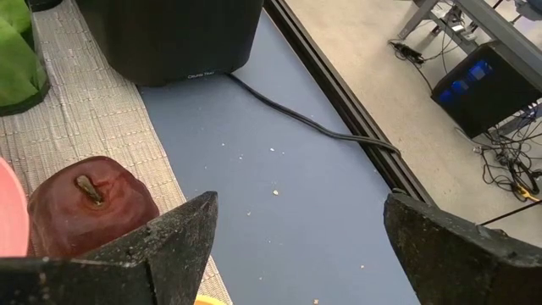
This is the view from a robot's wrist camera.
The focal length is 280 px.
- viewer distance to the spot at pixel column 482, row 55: 172.0 cm
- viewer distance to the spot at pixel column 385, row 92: 186.8 cm
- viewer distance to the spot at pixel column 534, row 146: 210.3 cm
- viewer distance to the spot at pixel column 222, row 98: 30.0 cm
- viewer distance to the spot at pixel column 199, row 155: 25.2 cm
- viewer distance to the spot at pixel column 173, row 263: 6.9 cm
